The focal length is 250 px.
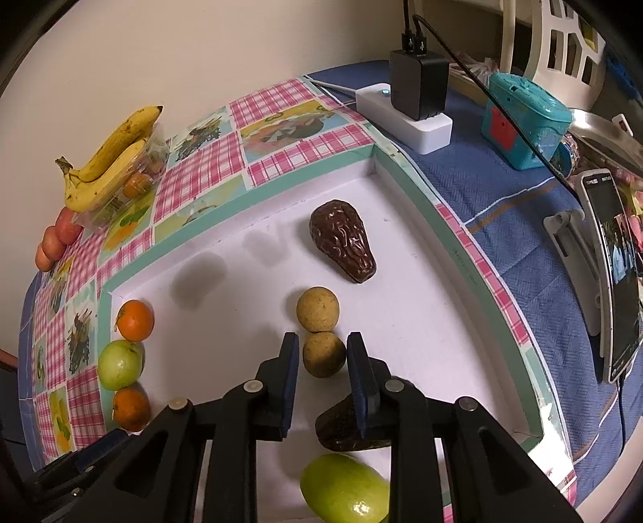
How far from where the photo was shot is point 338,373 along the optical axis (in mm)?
138

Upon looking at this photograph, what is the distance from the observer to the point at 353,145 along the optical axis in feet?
0.689

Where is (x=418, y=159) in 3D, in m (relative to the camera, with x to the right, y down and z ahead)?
(0.092, -0.109, 0.199)

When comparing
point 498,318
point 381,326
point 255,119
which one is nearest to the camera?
point 498,318

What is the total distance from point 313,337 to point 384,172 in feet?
0.445

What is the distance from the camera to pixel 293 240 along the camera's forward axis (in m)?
0.183

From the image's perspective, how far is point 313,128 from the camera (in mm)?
231

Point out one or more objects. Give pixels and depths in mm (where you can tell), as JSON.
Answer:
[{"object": "small tan round fruit", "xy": [323, 354], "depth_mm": 123}, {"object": "phone", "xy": [615, 274]}, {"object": "teal box", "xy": [522, 120]}, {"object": "wrinkled dark fruit", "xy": [342, 245], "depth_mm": 146}, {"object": "power strip", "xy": [416, 134], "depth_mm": 190}]

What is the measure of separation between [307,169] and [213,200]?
4.10 inches

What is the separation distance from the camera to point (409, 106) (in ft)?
0.591

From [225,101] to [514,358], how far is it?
0.510m

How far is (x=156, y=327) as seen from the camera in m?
0.178

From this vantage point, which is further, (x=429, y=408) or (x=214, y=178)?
(x=214, y=178)

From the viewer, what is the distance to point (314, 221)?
0.152 meters

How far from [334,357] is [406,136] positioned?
21.0 cm

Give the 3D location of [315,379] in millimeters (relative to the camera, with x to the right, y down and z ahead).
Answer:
(-3, 62, 139)

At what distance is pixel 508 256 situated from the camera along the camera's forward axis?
14.5 cm

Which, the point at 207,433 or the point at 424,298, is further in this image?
the point at 424,298
